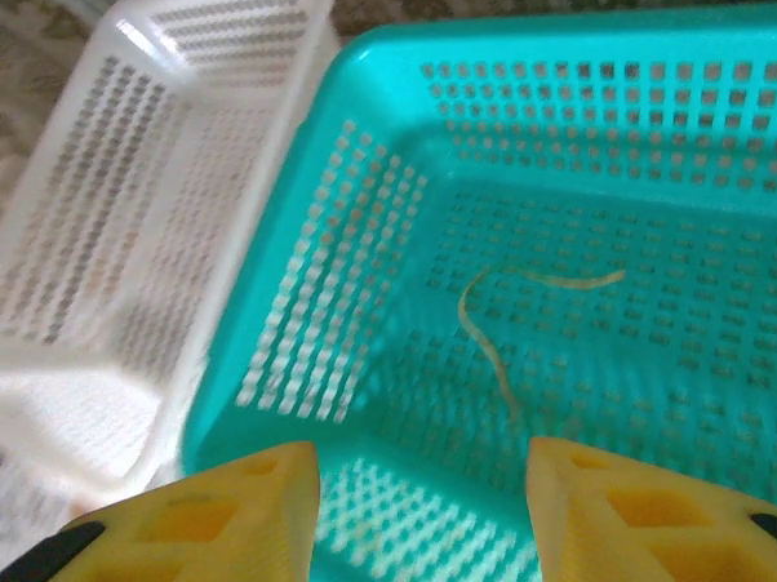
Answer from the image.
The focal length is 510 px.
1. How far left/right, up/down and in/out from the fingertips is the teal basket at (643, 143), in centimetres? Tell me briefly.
11.7 centimeters right, 2.3 centimeters up and 19.0 centimeters forward, gripper frame.
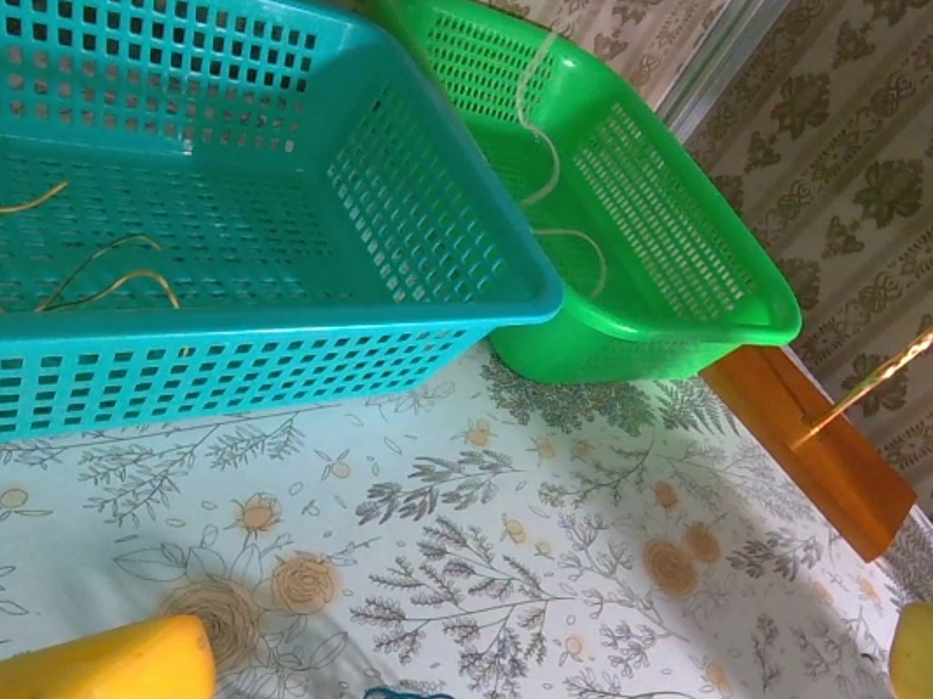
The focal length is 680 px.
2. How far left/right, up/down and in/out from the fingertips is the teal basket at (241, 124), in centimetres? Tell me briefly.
19.1 centimeters left, 3.9 centimeters up and 39.1 centimeters forward, gripper frame.
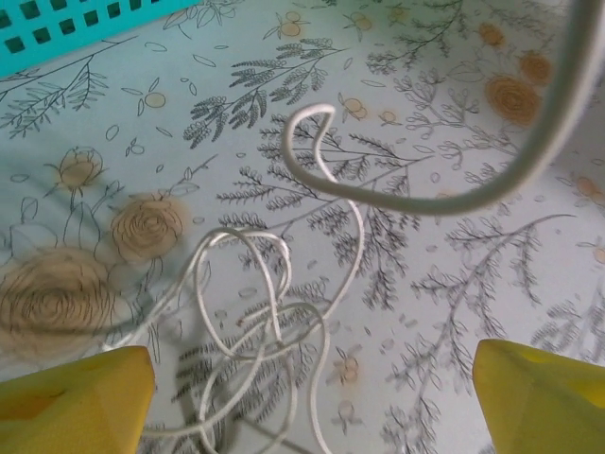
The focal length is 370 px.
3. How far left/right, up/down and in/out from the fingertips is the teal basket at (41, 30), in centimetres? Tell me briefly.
10.8 centimeters left, 7.9 centimeters up and 9.7 centimeters forward, gripper frame.
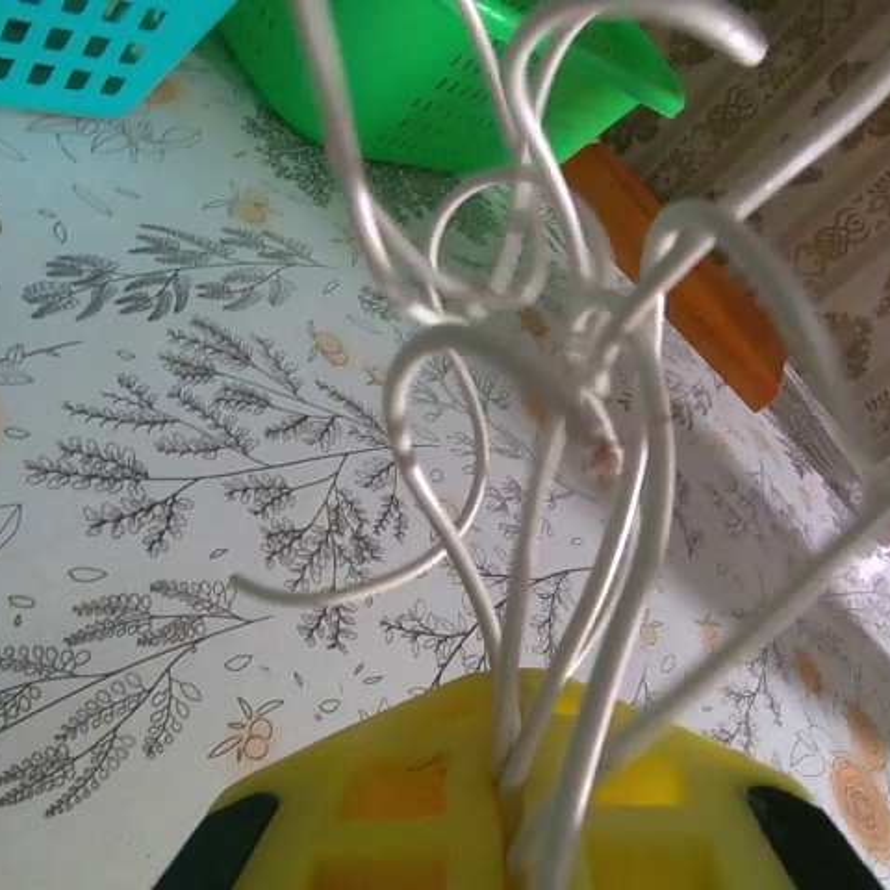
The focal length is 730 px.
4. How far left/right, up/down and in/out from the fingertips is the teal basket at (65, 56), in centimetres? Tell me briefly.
12.1 centimeters left, 8.2 centimeters up and 15.4 centimeters forward, gripper frame.
